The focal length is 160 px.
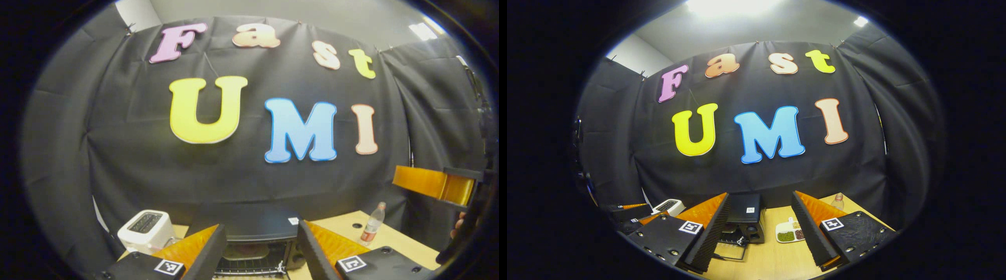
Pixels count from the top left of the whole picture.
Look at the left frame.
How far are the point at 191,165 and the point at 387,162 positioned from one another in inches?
43.49

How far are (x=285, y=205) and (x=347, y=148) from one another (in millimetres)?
461

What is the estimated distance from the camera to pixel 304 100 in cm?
69.8

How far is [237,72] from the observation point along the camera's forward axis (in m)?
0.675

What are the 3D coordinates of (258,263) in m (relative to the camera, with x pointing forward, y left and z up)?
(0.370, -0.023, -0.448)

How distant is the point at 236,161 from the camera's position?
65.9 centimetres

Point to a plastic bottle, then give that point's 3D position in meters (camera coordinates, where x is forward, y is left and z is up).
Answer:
(373, 223), at (0.378, -0.459, -0.340)

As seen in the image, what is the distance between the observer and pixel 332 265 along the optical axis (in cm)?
5.1

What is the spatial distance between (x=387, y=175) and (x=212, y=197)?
1054 millimetres

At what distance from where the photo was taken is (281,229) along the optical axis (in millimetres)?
367

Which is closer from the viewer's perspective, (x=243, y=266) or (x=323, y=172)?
(x=243, y=266)

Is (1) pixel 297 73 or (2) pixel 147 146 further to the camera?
(1) pixel 297 73

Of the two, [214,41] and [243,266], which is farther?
[214,41]

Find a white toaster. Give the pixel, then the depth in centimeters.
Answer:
[146, 229], 35.3 centimeters

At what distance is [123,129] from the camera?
1.946 feet

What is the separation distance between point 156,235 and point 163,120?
0.512m

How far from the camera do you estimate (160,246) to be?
33.9 centimetres

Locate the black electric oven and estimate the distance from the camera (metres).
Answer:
[256,221], 0.418 metres

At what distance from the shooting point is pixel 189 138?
0.630 meters

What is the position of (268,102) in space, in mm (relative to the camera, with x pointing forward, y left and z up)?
(676, -79, 189)
